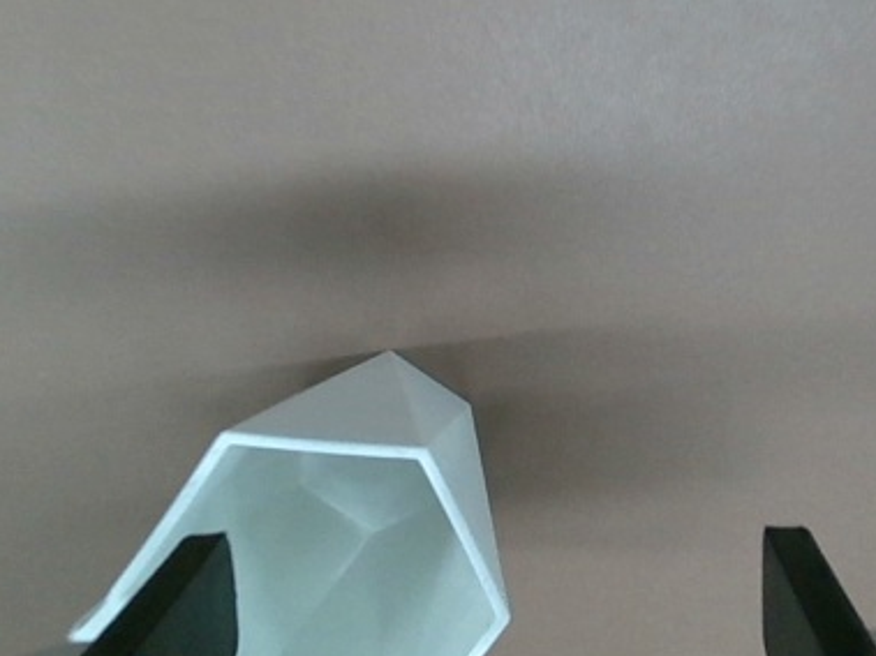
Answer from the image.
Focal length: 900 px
<question>How far is it, along the gripper's heading, from the fingertips to the cup at (340,590)? Answer in centimetres.</question>
<answer>7.8 centimetres</answer>
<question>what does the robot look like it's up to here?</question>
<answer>grasping or placing something</answer>
<question>Where's the cup at (340,590) relative to the claw, left or right?</question>
<answer>left</answer>
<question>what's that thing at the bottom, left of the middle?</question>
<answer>it's a white, hollow, faceted container that looks like a cup or small planter.</answer>
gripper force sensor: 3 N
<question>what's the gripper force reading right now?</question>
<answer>3 N</answer>
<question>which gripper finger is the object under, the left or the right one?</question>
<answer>left</answer>
